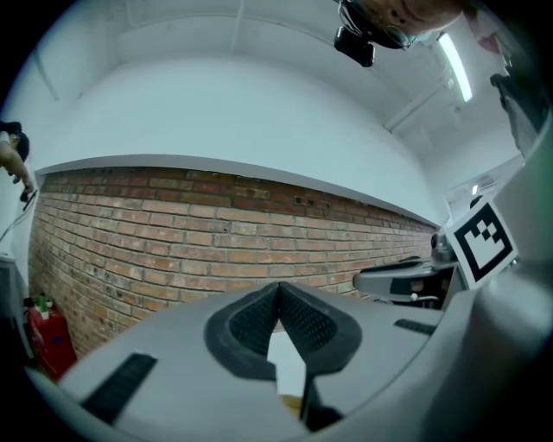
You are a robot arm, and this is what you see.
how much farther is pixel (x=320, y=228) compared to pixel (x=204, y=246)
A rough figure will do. Around 7 in.
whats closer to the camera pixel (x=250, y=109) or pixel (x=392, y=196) Pixel (x=250, y=109).
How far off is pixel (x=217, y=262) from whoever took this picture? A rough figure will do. Around 18 in.
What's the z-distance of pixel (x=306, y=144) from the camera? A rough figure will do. Around 23 in.
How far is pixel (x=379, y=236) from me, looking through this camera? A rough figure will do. Around 32 in.
